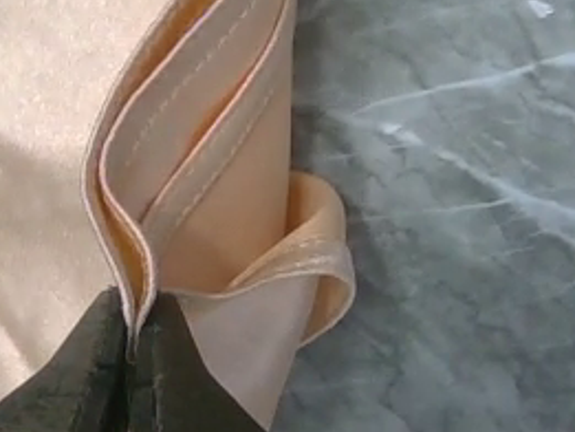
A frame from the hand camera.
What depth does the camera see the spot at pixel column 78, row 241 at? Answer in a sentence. In camera coordinates, the spot at pixel column 78, row 241 has a depth of 211 mm.
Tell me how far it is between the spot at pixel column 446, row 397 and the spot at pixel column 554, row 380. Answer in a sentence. The spot at pixel column 554, row 380 lies at a distance from the spot at pixel column 446, row 397 of about 23 mm.
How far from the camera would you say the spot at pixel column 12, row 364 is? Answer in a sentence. The spot at pixel column 12, row 364 appears at a camera distance of 217 mm.
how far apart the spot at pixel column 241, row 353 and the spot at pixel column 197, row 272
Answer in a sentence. Going straight from the spot at pixel column 241, row 353 to the spot at pixel column 197, row 272 covers 20 mm.
